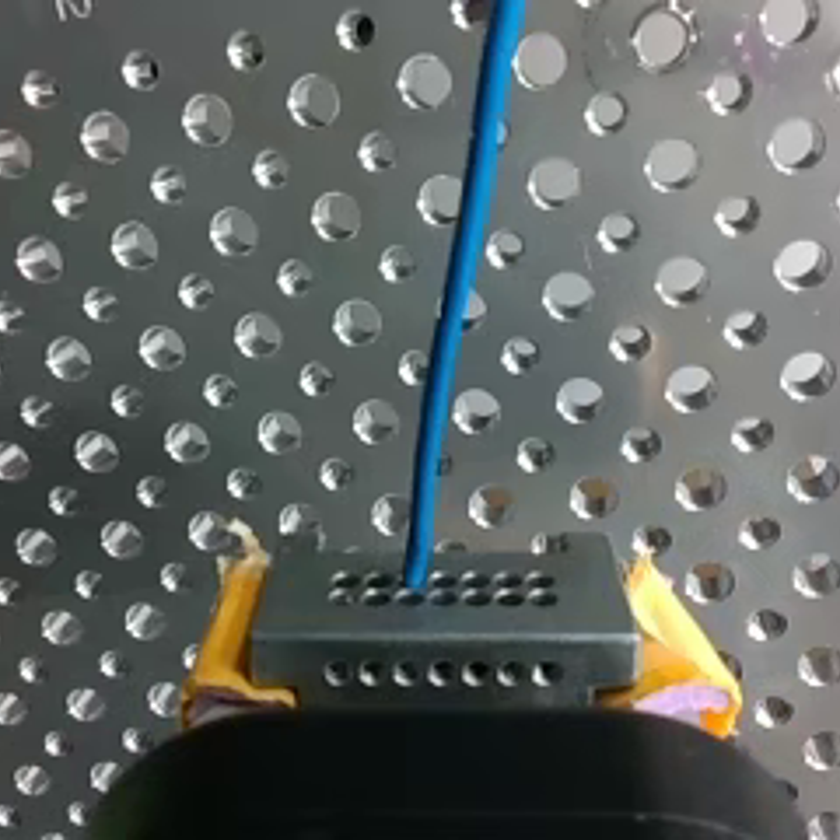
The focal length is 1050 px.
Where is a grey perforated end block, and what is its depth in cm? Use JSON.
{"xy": [516, 635], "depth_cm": 10.6}
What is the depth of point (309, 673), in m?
0.110
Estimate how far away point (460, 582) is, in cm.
11.5
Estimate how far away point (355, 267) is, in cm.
19.6
